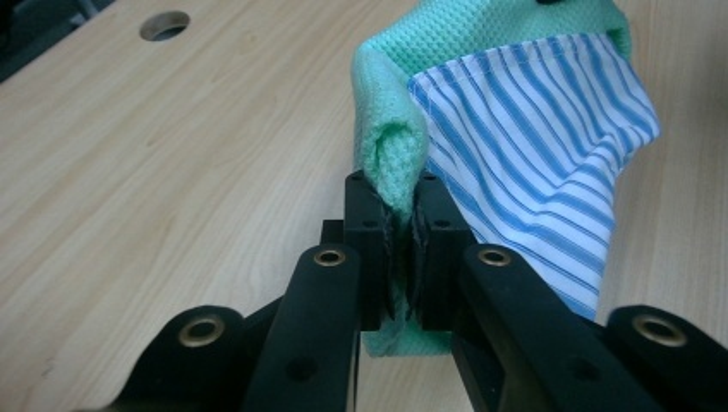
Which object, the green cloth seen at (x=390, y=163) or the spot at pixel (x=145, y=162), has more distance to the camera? spot at pixel (x=145, y=162)
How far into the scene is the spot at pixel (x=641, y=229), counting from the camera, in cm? 21.7
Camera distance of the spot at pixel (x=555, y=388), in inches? 1.7
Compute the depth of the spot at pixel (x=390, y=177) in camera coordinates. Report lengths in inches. 3.7
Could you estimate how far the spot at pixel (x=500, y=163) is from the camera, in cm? 12.0
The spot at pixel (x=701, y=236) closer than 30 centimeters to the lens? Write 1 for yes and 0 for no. 1
